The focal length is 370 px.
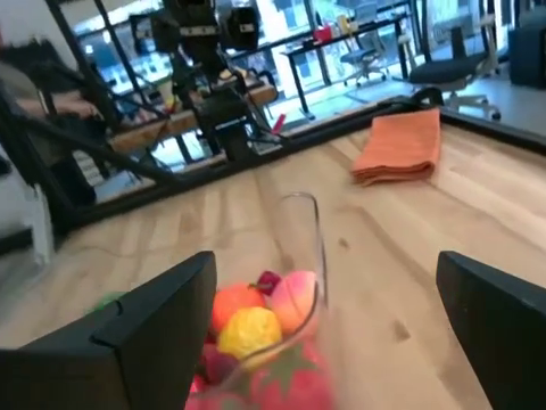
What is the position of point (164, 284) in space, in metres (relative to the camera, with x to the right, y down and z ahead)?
(-0.023, 0.017, 0.082)

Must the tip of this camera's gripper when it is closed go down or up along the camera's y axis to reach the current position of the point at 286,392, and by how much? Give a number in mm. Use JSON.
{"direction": "down", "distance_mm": 91}

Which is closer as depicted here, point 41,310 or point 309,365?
point 309,365

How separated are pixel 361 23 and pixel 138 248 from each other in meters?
3.866

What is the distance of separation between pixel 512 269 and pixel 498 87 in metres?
3.883

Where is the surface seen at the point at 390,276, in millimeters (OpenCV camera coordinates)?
(112, 67, 343)

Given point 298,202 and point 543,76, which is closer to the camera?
point 298,202

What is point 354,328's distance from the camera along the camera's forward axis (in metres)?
0.303

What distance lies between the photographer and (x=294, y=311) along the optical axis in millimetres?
287

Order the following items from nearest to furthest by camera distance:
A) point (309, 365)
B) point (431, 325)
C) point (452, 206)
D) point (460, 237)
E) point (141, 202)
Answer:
point (309, 365), point (431, 325), point (460, 237), point (452, 206), point (141, 202)

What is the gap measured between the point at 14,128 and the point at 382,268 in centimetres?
66.8

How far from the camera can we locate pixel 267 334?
0.272 m

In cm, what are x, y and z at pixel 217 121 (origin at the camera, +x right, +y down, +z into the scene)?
(-10.1, -15.6, 70.0)

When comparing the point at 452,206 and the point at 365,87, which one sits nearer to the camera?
the point at 452,206

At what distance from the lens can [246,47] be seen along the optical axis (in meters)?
0.567

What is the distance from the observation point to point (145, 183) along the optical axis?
2.658ft

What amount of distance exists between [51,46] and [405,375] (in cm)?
409.6

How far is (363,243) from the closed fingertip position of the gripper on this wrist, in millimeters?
308

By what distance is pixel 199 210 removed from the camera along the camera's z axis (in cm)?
64.9

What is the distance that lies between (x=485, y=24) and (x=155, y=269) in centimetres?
314.9

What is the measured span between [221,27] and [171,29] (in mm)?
67

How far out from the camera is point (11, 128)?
672 mm

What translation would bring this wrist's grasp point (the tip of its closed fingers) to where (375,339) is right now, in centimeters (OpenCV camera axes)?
(6.2, 8.8, 17.7)

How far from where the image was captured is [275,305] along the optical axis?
29.7 cm

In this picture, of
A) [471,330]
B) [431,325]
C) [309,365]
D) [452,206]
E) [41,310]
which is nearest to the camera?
[471,330]

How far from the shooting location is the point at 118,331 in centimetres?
6.3

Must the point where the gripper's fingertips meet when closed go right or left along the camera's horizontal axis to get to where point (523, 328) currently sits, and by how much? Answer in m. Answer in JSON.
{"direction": "right", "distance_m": 0.031}
